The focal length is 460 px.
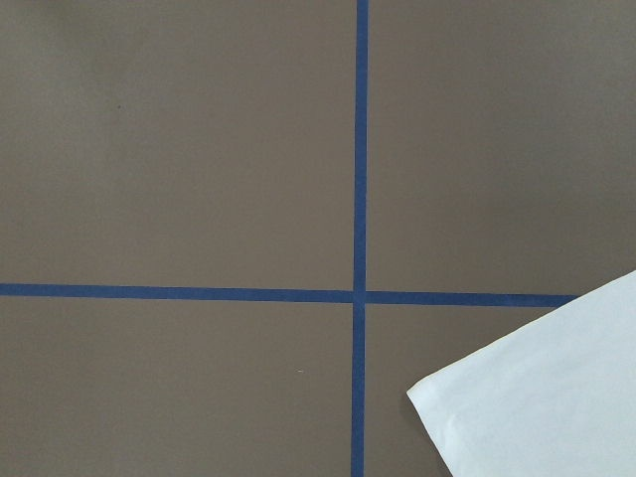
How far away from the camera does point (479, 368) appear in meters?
0.365

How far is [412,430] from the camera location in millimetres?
364

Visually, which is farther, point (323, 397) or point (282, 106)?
point (282, 106)

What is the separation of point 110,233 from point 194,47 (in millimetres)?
176

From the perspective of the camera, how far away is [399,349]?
0.371 metres

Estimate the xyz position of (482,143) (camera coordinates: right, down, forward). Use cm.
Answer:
(13.6, -8.1, 38.5)

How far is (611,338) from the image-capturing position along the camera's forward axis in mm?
363

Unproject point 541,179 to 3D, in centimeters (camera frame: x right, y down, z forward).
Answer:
(18.3, -5.1, 38.0)

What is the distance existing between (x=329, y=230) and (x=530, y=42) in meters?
0.235

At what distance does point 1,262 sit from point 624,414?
1.705 feet

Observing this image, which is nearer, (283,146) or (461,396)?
(461,396)

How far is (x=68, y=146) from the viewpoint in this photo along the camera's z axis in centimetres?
39.7

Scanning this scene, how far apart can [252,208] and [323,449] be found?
20.2 centimetres

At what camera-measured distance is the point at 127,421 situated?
0.372 m

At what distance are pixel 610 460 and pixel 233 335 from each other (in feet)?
1.016

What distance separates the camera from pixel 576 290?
37.0 centimetres

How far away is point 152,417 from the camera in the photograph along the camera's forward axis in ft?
1.219

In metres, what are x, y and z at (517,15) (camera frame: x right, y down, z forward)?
(0.171, -0.194, 0.395)

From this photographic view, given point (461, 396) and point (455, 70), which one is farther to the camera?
point (455, 70)

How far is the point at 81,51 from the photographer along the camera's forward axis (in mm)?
406

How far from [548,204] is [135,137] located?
0.349 meters
